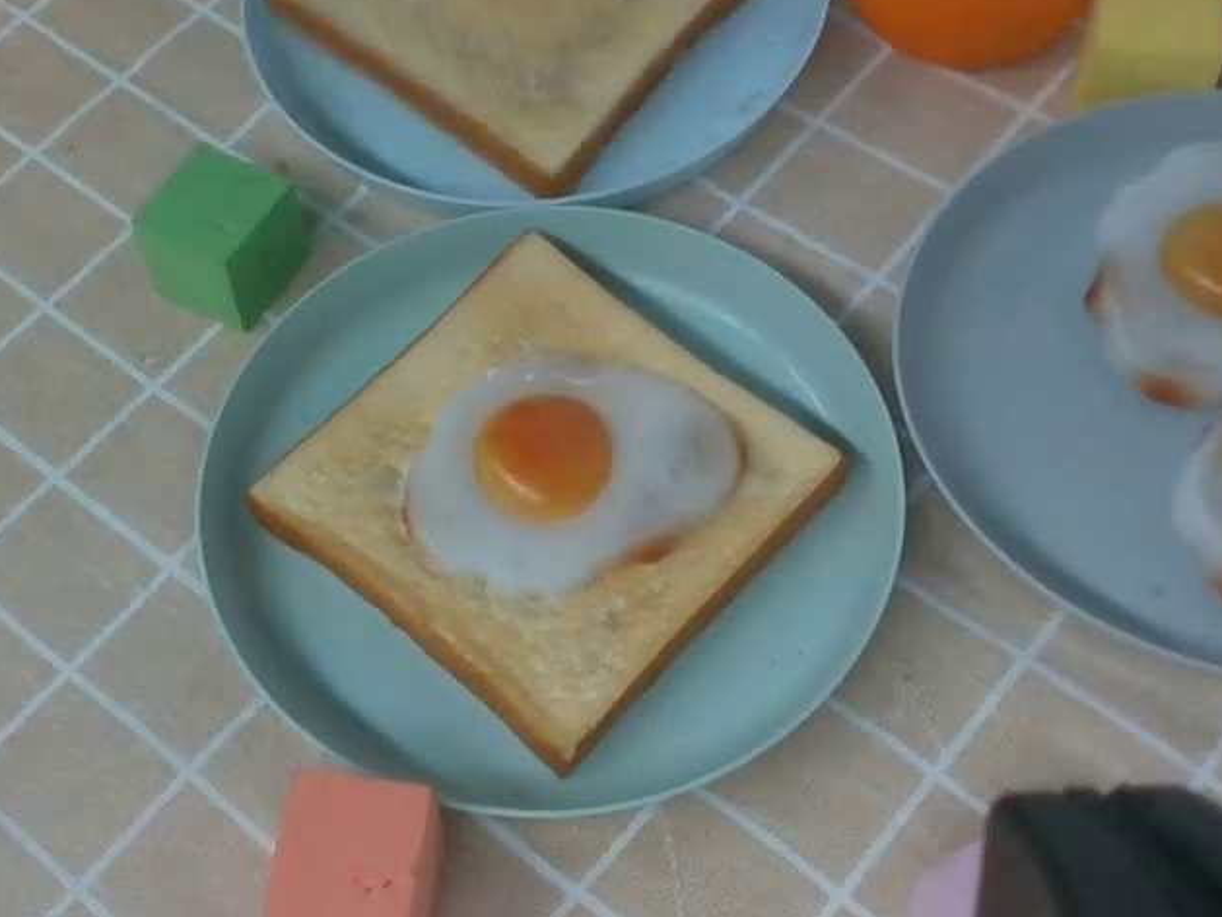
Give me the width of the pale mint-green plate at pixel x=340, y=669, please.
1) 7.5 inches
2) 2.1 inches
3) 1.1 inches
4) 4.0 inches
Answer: 1
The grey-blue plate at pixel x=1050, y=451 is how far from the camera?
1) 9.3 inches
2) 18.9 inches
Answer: 2
